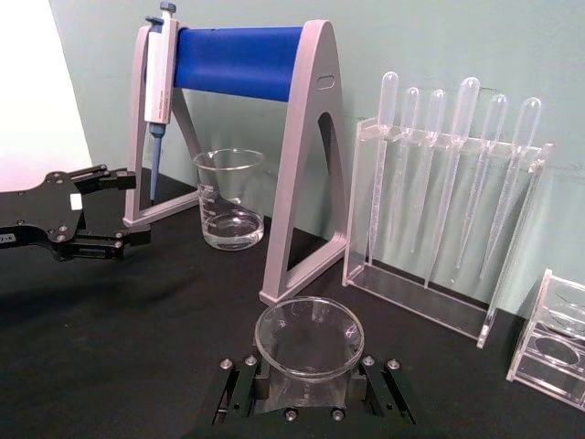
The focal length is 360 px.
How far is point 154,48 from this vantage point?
420mm

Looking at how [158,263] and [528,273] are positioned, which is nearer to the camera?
[528,273]

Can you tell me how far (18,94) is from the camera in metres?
0.846

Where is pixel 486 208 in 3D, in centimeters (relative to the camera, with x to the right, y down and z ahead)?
(19.8, -1.2, 36.1)

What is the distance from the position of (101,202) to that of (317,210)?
38.5cm

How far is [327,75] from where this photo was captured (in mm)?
337

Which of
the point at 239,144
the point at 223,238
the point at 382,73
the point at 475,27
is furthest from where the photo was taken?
the point at 239,144

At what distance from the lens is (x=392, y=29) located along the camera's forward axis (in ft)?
1.181

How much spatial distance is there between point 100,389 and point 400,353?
10.37 inches

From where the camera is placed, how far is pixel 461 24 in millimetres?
320

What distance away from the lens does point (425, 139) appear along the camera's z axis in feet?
1.037

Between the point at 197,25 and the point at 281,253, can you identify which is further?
the point at 197,25

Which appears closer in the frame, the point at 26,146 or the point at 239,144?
the point at 239,144

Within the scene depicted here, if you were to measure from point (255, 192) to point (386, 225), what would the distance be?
0.566 ft

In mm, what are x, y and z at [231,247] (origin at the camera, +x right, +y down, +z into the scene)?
(-78, 37, 483)

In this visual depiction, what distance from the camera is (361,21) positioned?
37.8 centimetres

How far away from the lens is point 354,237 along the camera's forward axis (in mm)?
400

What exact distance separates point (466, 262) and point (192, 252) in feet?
1.101

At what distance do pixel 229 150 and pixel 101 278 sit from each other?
23.5cm

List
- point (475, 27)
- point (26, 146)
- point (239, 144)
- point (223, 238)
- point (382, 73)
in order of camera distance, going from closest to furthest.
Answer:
point (475, 27), point (382, 73), point (223, 238), point (239, 144), point (26, 146)

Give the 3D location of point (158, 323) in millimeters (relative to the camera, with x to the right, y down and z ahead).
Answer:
(-134, 105, 365)

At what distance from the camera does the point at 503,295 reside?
0.382 metres

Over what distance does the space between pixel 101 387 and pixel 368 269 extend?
0.297 m
